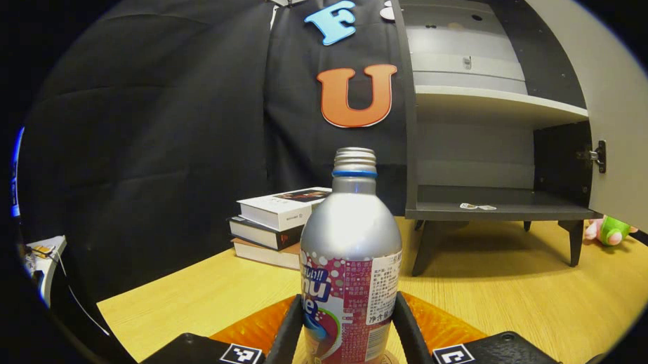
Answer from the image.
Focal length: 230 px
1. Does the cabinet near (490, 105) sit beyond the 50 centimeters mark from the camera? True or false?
false
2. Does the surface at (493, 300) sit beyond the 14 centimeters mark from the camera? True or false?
true
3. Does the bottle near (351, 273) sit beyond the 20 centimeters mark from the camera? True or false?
false
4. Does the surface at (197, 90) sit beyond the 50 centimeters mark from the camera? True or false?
true
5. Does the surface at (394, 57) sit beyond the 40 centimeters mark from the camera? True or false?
true
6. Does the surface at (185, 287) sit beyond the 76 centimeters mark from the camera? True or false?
false
